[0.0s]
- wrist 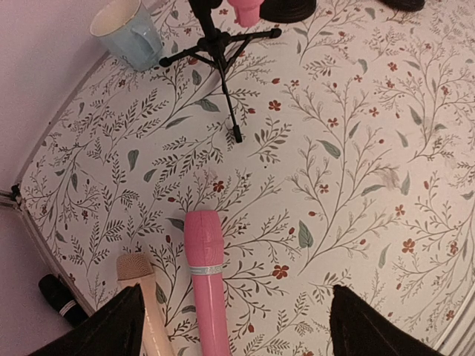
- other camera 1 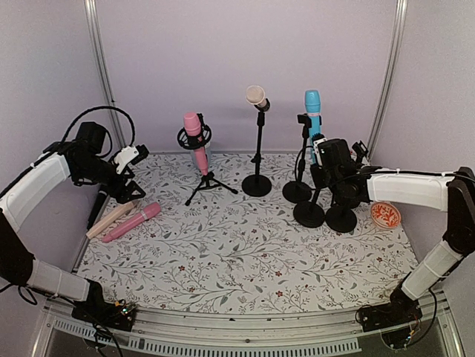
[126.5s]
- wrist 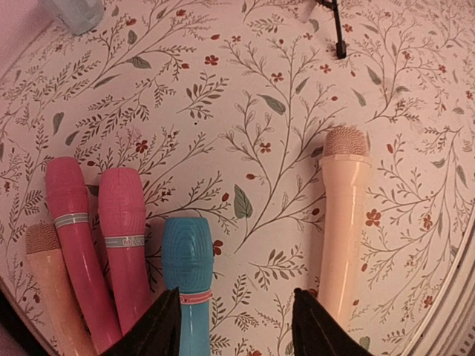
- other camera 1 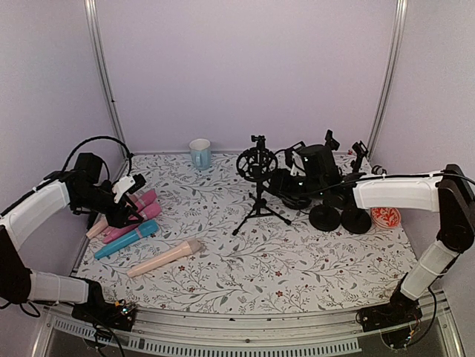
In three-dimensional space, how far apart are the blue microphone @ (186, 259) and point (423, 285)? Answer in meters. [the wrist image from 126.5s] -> The 3D distance between the blue microphone @ (186, 259) and point (423, 285) comes to 0.255 m.
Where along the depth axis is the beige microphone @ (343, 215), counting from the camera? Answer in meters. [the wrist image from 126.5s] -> The beige microphone @ (343, 215) is at a depth of 0.201 m.
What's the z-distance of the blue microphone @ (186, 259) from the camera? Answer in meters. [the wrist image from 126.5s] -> The camera is separated from the blue microphone @ (186, 259) by 0.189 m.
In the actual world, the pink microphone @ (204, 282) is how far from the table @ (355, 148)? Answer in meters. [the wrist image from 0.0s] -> Between the pink microphone @ (204, 282) and the table @ (355, 148), the distance is 0.238 m.
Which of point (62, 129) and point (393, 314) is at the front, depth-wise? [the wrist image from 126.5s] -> Between point (62, 129) and point (393, 314), the one more in the foreground is point (393, 314).
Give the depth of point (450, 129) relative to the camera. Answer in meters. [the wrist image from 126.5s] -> Point (450, 129) sits 0.252 m from the camera.
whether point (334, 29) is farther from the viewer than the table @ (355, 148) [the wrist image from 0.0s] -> Yes.
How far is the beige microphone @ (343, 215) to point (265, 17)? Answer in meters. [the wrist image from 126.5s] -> The straight-line distance between the beige microphone @ (343, 215) and point (265, 17) is 0.265 m.
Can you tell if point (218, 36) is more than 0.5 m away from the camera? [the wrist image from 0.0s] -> No.
